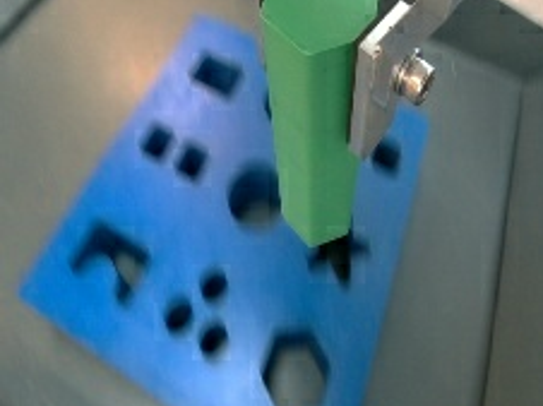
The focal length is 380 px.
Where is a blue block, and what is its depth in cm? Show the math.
Pixel: (176, 265)
Edges: (111, 148), (381, 319)
Apparent size = sqrt((381 - 111)^2 + (319 - 148)^2) = 320 px
True size: about 22.4 cm
Distance = focal length * true size / apparent size = 380 * 22.4 / 320 = 26.6 cm
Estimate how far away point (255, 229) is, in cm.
31.8
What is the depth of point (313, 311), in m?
0.247
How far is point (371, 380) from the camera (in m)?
0.276
